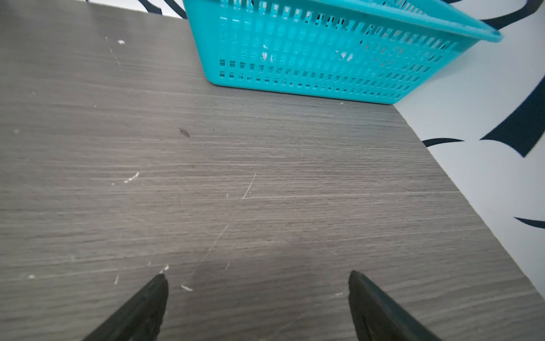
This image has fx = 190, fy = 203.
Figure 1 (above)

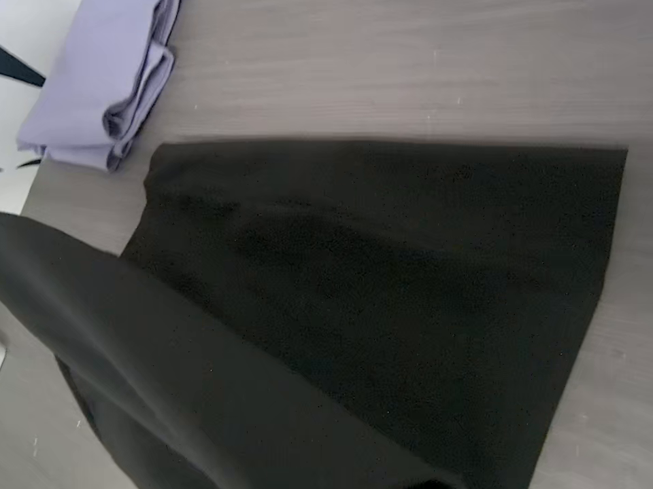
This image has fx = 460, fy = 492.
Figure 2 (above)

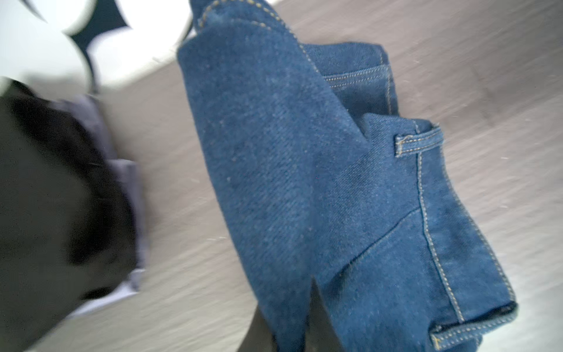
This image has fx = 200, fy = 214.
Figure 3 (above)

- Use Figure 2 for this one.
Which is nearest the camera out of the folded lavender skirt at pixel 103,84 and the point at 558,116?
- the point at 558,116
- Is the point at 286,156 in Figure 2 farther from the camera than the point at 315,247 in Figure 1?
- yep
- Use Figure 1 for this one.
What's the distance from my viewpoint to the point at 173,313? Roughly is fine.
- ~11 cm
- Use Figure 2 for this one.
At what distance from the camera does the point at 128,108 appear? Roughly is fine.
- ~55 cm
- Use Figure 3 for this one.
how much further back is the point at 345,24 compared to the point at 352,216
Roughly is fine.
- ~11 cm
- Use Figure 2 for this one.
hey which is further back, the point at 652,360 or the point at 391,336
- the point at 391,336
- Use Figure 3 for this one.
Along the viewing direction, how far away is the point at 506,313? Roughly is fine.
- ~14 cm
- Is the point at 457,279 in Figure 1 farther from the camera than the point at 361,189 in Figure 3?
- yep
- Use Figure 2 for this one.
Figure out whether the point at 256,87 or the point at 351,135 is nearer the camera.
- the point at 351,135
